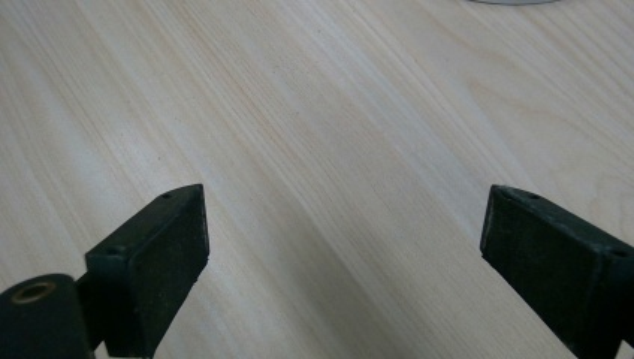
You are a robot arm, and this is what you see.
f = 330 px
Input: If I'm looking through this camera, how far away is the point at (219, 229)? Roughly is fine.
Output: Roughly 15 centimetres.
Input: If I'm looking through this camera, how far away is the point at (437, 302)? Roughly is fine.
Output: Roughly 14 centimetres.
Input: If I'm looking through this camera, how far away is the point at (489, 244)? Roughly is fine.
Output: Roughly 9 centimetres.
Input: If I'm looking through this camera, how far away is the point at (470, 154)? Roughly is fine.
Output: Roughly 16 centimetres.
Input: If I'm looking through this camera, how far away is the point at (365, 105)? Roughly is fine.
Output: Roughly 16 centimetres.
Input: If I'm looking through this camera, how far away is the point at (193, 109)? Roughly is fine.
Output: Roughly 16 centimetres.
